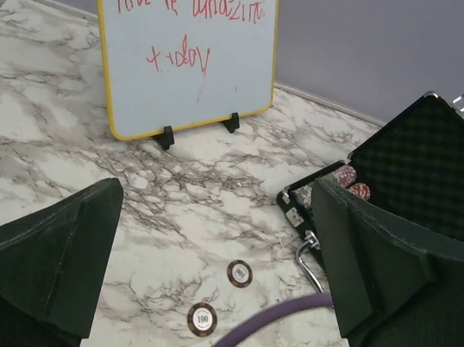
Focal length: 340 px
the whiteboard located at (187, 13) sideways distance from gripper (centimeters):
6 left
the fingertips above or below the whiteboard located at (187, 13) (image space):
below
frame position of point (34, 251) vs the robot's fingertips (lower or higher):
lower
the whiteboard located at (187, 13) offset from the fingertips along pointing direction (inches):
16
